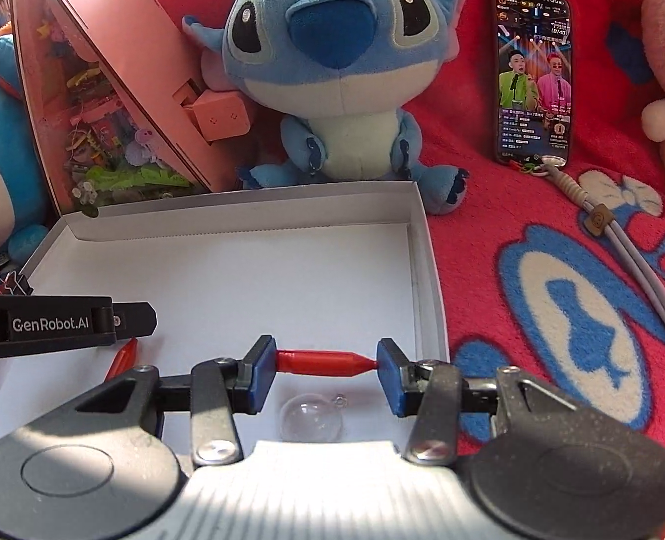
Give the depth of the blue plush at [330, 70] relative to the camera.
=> 18.1 centimetres.
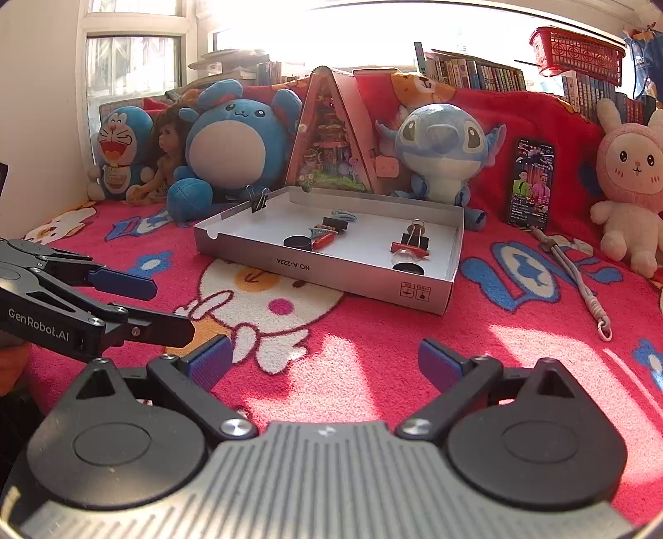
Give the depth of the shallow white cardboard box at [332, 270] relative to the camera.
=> 28.9 centimetres.
